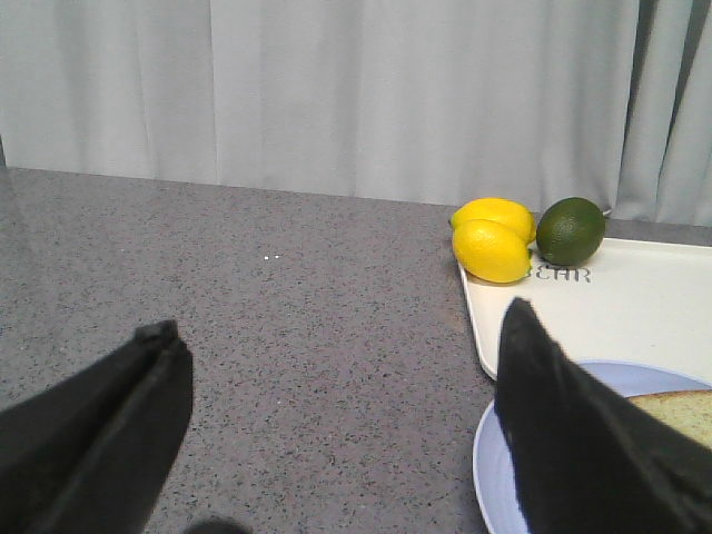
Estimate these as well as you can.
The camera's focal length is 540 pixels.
What's the length of the vector from point x=511, y=505 to point x=213, y=184?
[1] 0.391 metres
[2] 1.103 metres
[3] 0.781 metres
[4] 0.553 metres
4
Point x=605, y=136: how much farther than point x=511, y=505?
[1] 0.345 metres
[2] 0.151 metres
[3] 0.228 metres
[4] 0.521 metres
1
How far from the camera would you say point x=213, y=184 is?
[1] 1.178 metres
[2] 0.463 metres
[3] 1.877 metres
[4] 0.739 metres
4
What's the distance to point x=427, y=207 from the camera position?
[1] 0.724 metres
[2] 1.407 metres
[3] 0.192 metres
[4] 0.373 metres
1
What is the direct line distance between point x=631, y=260 and point x=16, y=187?
[1] 1.533 metres
[2] 0.366 metres
[3] 0.179 metres
[4] 0.749 metres
4
How far is point x=16, y=187 from where the picture was taken?
[1] 0.694 metres
[2] 0.405 metres
1
Tell me the distance from the viewpoint to point x=57, y=57.
[1] 0.354 metres
[2] 1.294 metres
[3] 2.472 metres
[4] 0.677 metres
4
How far from the camera would you say point x=631, y=260 is?
[1] 0.433 metres
[2] 0.622 metres
2
